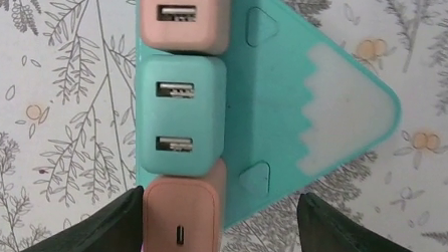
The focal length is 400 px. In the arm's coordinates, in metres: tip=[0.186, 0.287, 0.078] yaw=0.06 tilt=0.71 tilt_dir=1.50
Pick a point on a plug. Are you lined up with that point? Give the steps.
Plug: pixel (182, 87)
Going straight down, the gripper lands at: (221, 199)
Offset right in the image: about -0.015 m
Offset up in the image: about 0.042 m
Image right, in the arm's axes = (cos(yaw), sin(yaw)) = (cos(0.06), sin(0.06)) = (0.998, 0.060)
Image up, in the arm's axes = (-sin(yaw), cos(yaw)) = (-0.060, 0.998)
Move = offset right * image right + offset up * image up = -0.015 * (0.998, 0.060) + 0.042 * (-0.060, 0.998) = (-0.017, 0.041) m
Target = tip + move = (0.186, 0.287) + (-0.017, 0.041) = (0.169, 0.328) m
Distance to move = sqrt((-0.017)^2 + 0.041^2) = 0.044 m
Lined up (within 0.02 m)? 0.044 >= 0.02, so no
